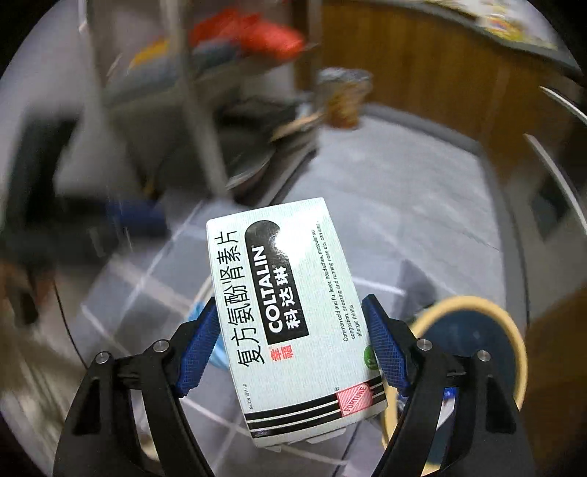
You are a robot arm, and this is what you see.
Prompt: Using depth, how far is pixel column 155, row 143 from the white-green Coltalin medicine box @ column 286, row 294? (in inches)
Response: About 28.9 in.

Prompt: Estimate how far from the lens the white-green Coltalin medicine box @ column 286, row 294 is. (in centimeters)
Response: 10.4 cm, roughly.

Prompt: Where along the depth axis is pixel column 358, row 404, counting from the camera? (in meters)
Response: I'd estimate 0.081 m.

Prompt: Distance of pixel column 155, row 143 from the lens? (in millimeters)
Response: Roughly 577 mm.

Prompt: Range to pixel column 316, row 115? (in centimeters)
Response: Its depth is about 66.1 cm.

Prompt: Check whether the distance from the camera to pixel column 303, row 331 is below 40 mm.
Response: Nope

